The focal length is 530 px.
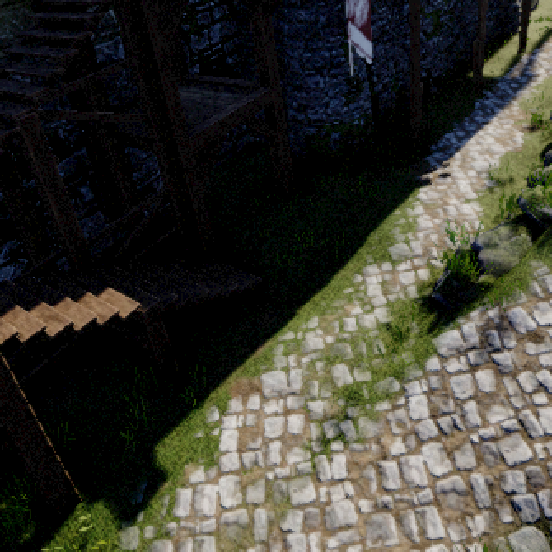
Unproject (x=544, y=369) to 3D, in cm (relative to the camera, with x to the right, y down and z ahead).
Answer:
(373, 122, 786)

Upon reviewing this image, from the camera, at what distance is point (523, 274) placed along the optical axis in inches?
351

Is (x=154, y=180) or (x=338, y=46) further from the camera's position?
(x=154, y=180)

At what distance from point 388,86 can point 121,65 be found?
9452mm

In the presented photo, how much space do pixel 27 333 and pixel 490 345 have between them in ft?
21.3

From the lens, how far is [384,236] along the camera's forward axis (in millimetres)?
11426

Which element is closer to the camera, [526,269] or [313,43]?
[526,269]

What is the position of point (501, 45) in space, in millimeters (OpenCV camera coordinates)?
(8711, -8917, 19351)

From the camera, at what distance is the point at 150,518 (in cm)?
758

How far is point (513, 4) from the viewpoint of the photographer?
19.5 metres

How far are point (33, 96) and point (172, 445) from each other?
5.55 m

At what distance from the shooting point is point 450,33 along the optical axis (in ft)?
57.7

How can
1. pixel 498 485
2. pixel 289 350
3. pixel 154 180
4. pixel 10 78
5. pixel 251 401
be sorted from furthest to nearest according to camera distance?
pixel 154 180 > pixel 10 78 > pixel 289 350 > pixel 251 401 > pixel 498 485

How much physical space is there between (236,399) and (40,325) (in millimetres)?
3333

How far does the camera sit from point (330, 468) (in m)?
7.81

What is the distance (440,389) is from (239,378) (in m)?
3.12

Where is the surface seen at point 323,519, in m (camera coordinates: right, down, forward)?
(0.58, 2.97, 7.36)

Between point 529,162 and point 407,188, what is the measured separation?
3109mm

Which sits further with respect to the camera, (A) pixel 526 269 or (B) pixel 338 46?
(B) pixel 338 46

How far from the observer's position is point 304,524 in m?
7.36

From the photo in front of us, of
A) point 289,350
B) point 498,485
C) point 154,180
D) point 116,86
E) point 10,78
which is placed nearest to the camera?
point 498,485

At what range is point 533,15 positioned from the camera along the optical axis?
2394 centimetres

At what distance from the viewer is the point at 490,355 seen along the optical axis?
8215 mm
